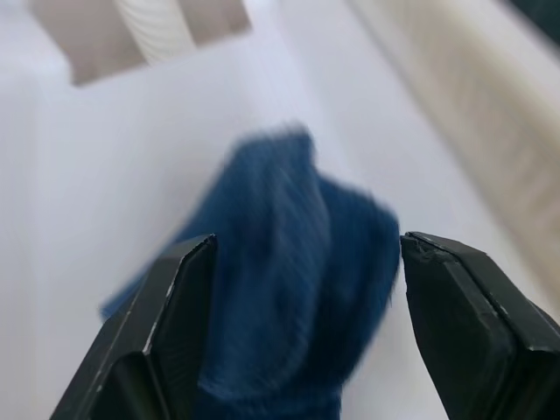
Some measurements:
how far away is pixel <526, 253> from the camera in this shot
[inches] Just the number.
5.0
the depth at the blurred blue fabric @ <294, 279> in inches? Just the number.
3.7
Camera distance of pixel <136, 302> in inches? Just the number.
2.6
